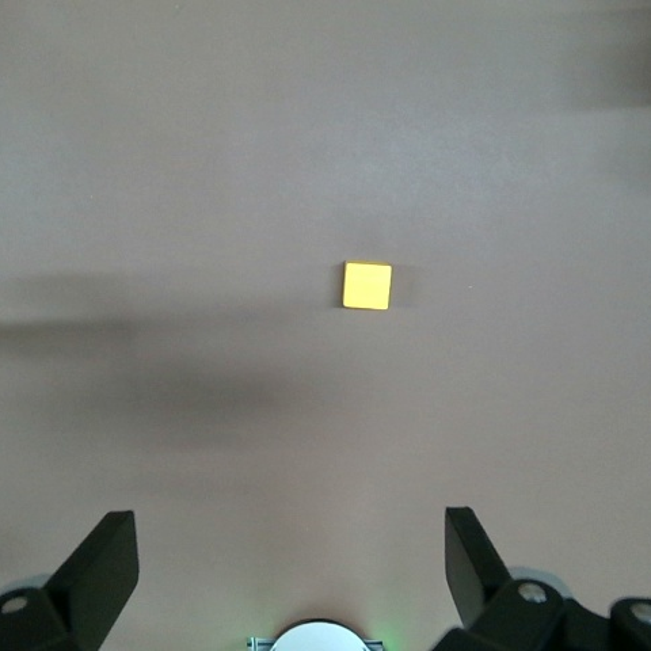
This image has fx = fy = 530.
1. What width must the gripper clear to close on the yellow block? Tell me briefly.
Best guess: 49 millimetres.
2. Along the viewing direction, how far away is the yellow block? Tell me briefly.
Estimated at 581 millimetres.
